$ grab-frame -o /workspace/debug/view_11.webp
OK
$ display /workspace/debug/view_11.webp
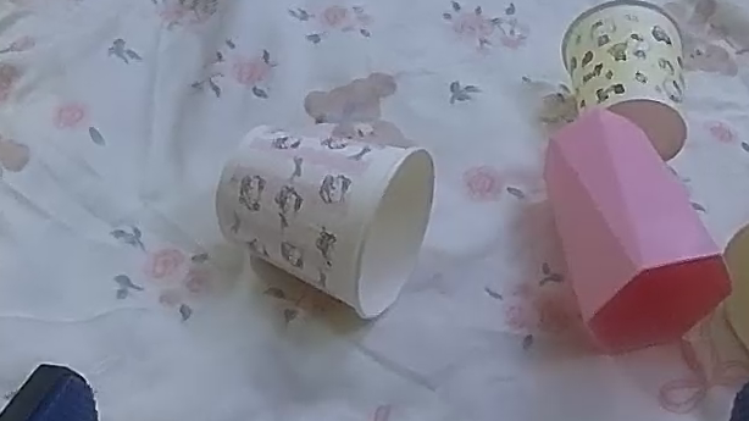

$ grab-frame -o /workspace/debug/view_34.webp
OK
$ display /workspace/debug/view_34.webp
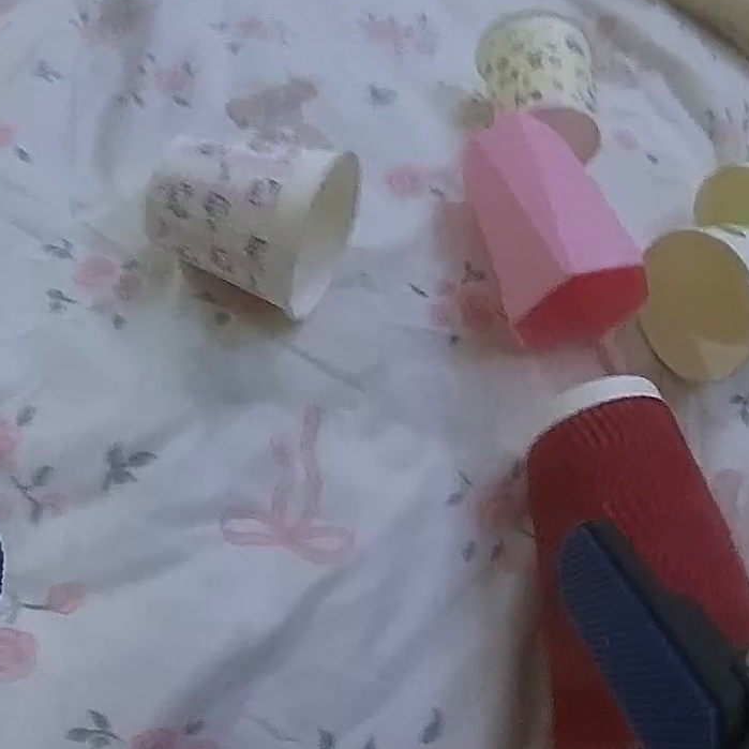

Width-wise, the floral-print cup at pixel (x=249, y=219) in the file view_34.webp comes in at 0.059 m.
